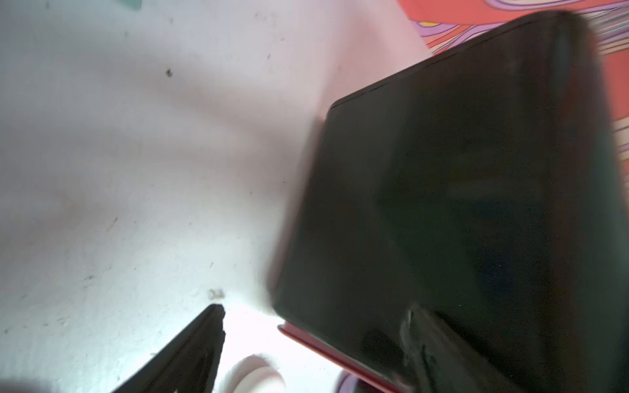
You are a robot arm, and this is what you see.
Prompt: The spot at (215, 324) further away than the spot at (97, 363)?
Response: no

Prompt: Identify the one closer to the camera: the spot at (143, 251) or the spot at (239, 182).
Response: the spot at (143, 251)

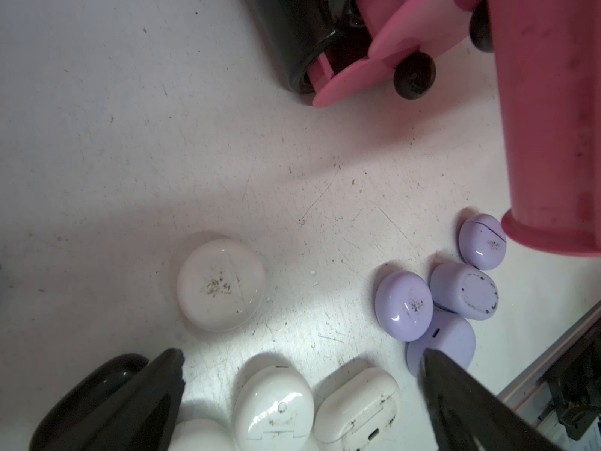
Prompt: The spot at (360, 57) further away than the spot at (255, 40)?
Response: no

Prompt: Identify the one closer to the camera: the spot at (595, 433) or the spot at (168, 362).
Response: the spot at (168, 362)

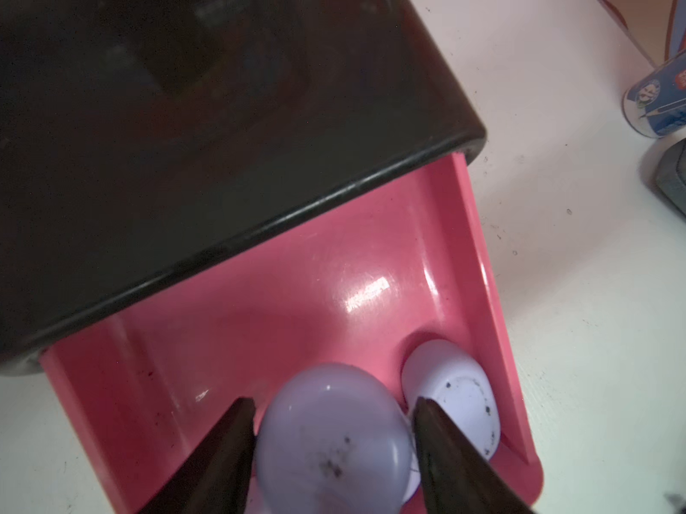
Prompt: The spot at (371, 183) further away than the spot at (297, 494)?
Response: yes

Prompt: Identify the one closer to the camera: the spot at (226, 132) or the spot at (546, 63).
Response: the spot at (226, 132)

